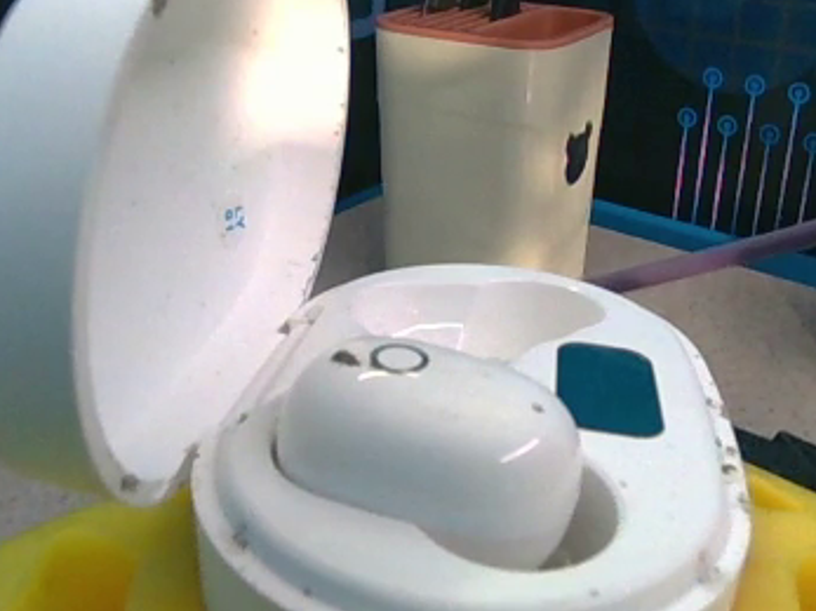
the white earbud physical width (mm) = 12
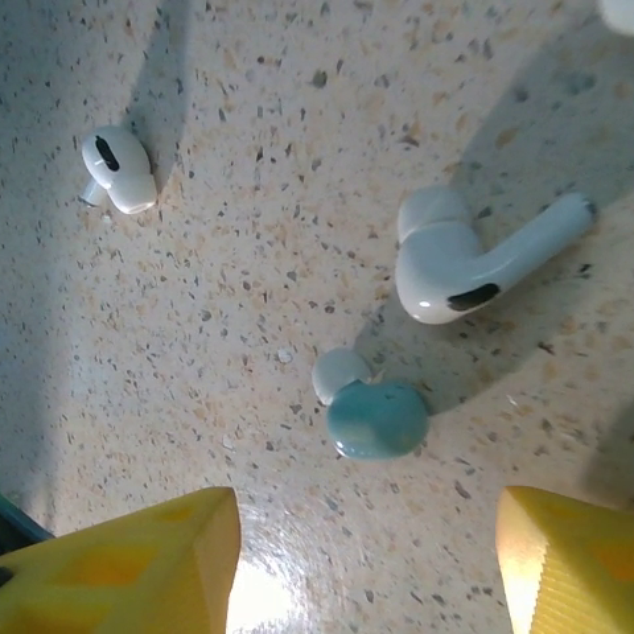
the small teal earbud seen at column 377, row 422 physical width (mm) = 19
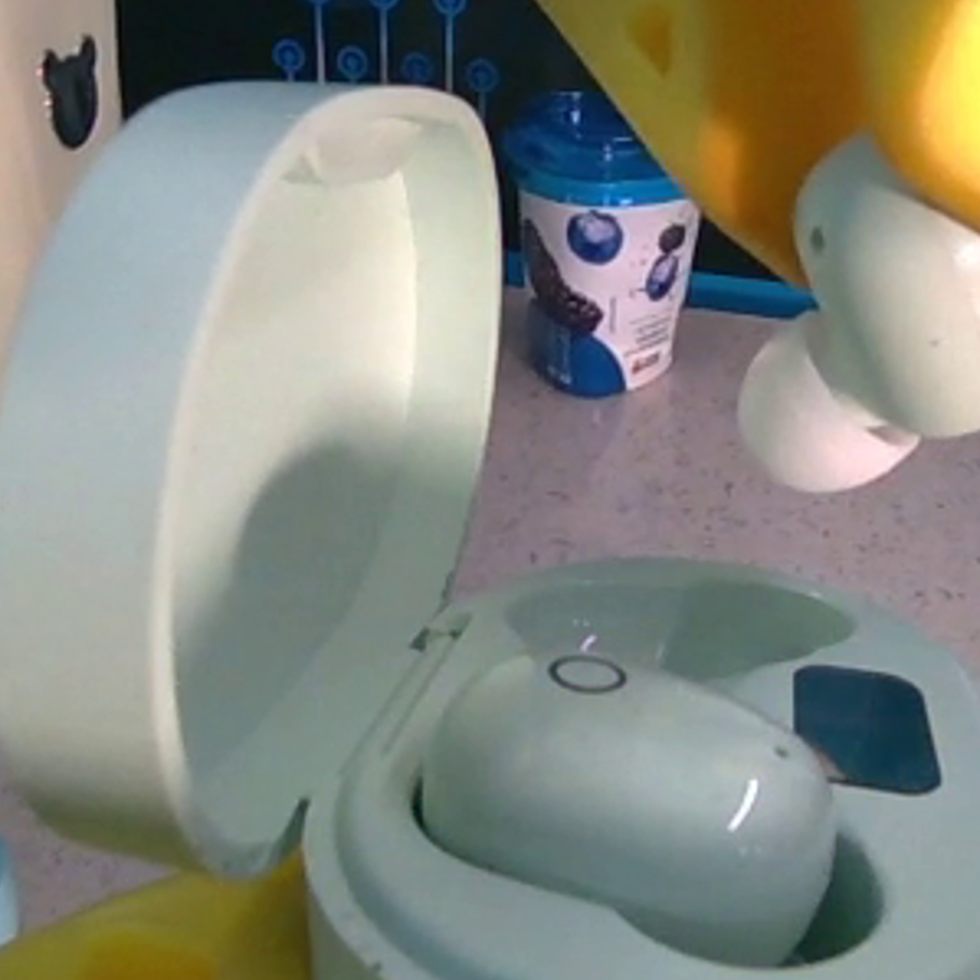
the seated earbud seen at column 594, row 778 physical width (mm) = 11
